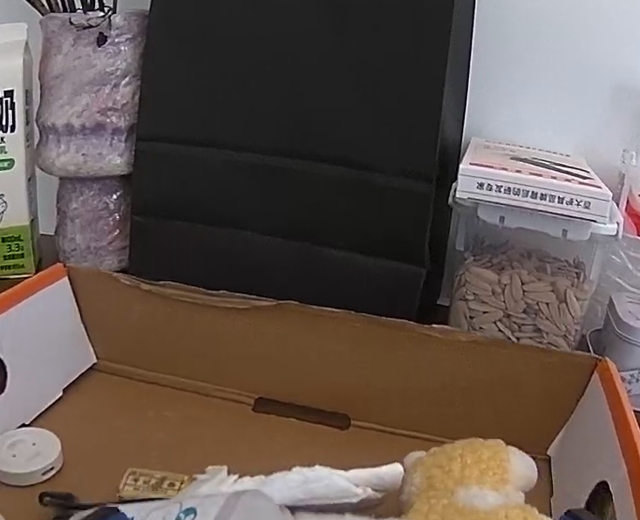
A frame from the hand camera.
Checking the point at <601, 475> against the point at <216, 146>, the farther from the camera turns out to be the point at <216, 146>.
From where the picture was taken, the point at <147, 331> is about 0.39 m away.
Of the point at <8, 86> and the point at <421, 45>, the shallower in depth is the point at <421, 45>.
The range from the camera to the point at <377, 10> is 0.43 m.
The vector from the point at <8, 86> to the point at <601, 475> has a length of 0.53 m.
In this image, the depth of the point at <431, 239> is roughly 0.46 m.
